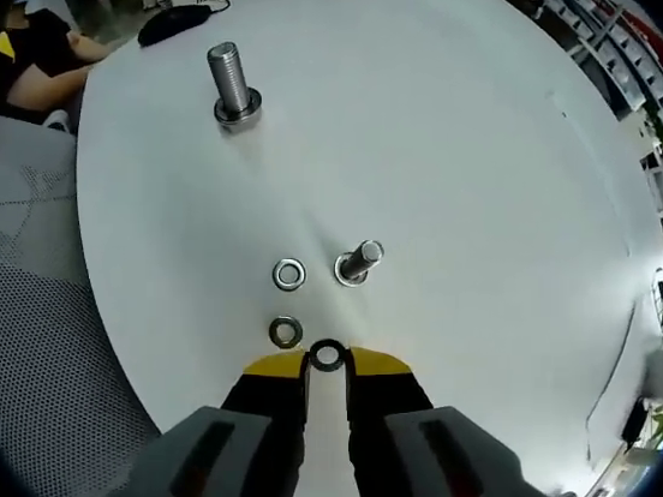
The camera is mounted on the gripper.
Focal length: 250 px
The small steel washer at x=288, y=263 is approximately two centimetres in width.
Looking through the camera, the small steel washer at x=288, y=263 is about fifteen centimetres away.
